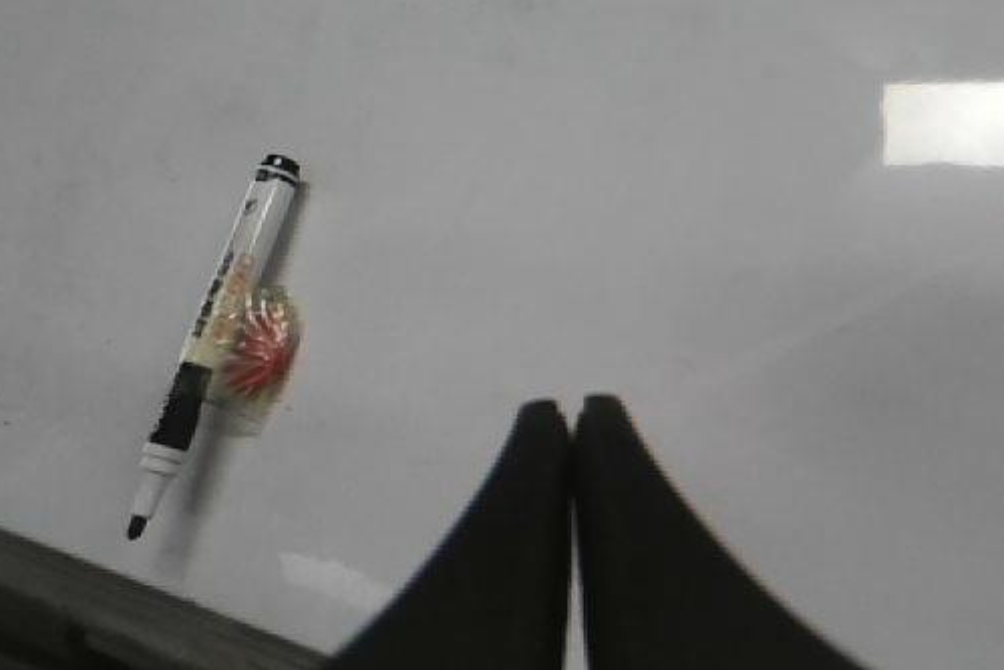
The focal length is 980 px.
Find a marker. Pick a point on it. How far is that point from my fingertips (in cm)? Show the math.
Where the fingertips would meet: at (581, 469), depth ≈ 11.7 cm
Marker: at (266, 204), depth ≈ 37.2 cm
Forward = object depth − fingertip depth = 37.2 − 11.7 = 25.5 cm
Right of the fingertips ≈ -11.7 cm
Down from the fingertips ≈ -3.1 cm
Distance = √(forward² + right² + down²) = √(25.5² + (-11.7)² + (-3.1)²) = 28.2 cm
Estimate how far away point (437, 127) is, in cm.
37.0
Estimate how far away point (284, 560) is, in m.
0.329
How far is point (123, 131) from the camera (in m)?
0.435
